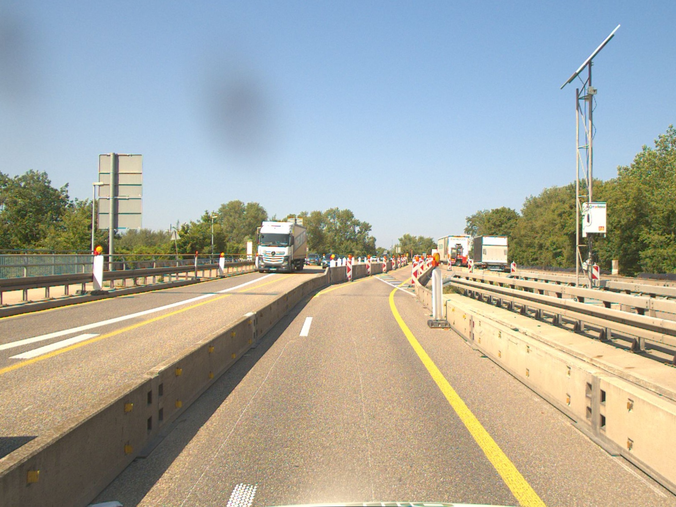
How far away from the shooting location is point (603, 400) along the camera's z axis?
5.74 metres

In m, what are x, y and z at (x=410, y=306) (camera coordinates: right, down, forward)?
(2.16, 1.50, 20.15)

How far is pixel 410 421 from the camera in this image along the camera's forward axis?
630 centimetres

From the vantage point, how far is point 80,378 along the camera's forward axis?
27.4 feet

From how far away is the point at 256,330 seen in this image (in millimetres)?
11401

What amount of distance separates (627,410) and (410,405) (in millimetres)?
2272

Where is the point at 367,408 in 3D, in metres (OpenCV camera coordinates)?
(0.30, 1.48, 6.87)

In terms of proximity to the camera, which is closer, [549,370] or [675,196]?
[549,370]

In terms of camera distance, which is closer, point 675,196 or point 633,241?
point 675,196

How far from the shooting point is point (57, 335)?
1248cm

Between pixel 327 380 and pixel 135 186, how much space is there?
31.6m

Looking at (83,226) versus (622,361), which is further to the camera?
(83,226)

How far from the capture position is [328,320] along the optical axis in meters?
15.7

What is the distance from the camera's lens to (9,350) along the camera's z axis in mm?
4774

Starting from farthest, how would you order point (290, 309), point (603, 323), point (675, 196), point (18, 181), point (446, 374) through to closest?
point (675, 196), point (18, 181), point (290, 309), point (603, 323), point (446, 374)

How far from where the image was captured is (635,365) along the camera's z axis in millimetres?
8980

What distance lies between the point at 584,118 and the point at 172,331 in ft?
36.2

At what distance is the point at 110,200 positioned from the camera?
37486 millimetres

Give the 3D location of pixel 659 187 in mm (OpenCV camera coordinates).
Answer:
(27459, -5389, 57213)

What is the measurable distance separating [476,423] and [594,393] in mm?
1076

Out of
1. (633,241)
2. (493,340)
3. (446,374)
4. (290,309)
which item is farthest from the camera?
(633,241)

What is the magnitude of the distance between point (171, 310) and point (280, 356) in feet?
27.4

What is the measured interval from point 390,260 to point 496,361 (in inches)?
2592
